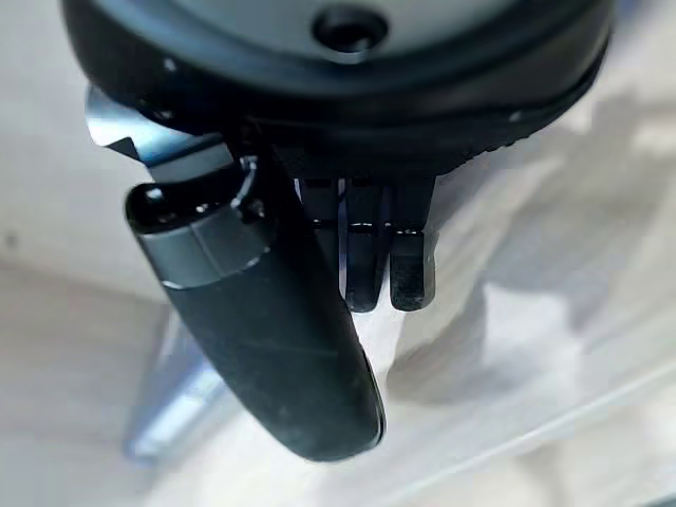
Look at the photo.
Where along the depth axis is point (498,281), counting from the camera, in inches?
4.7
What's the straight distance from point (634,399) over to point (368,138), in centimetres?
10.2
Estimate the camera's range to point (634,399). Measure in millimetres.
88
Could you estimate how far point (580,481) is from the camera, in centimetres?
9.2
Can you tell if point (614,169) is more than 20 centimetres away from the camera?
No.
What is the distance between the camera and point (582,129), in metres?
0.108
